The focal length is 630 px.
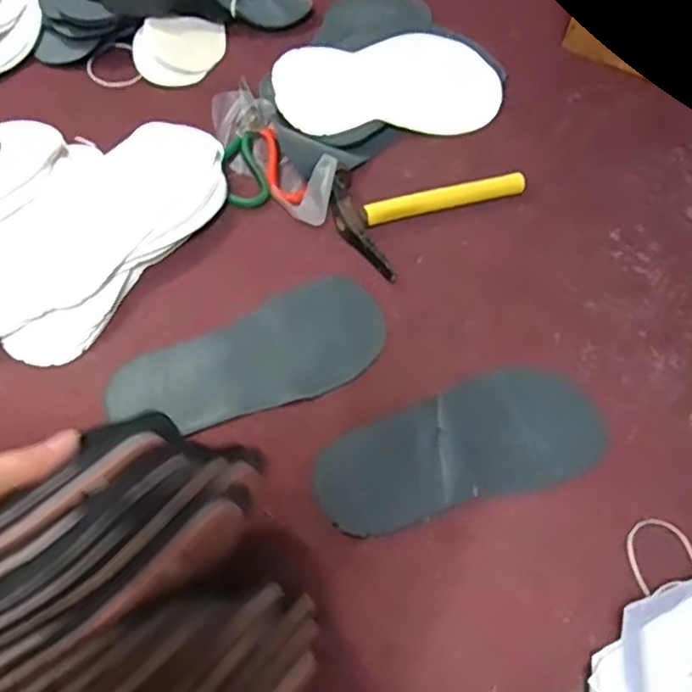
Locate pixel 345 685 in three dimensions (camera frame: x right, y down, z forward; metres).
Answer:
(0.000, 0.228, 0.425)

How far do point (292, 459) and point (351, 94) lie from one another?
40.3 cm

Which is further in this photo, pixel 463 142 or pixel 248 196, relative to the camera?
pixel 463 142

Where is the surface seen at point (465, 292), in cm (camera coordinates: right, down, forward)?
(11.2, -4.9, 59.0)

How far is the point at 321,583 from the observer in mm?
452

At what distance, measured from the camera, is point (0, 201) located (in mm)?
585

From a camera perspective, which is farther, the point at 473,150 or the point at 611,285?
the point at 473,150

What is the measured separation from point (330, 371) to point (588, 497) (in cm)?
22.8

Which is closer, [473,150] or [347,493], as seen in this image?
[347,493]

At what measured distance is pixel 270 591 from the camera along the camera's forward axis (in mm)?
378

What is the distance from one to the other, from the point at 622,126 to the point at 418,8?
0.908ft

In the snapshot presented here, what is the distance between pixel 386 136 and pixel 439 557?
43.8 cm

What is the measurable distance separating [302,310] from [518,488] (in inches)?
9.13

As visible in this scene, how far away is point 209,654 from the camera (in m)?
0.345

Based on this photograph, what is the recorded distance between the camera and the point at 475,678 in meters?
0.427

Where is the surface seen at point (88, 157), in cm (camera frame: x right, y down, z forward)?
(-25.5, -18.7, 62.9)

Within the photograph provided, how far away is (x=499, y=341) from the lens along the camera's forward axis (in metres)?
0.561

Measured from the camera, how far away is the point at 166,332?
54.8 cm

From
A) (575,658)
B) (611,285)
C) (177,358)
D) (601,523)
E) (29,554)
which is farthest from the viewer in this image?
(611,285)

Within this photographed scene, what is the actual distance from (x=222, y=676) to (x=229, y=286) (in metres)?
0.332

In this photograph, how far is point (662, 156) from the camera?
0.688m

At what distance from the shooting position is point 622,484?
0.499m

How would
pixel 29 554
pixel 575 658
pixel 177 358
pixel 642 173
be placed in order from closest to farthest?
pixel 29 554 → pixel 575 658 → pixel 177 358 → pixel 642 173
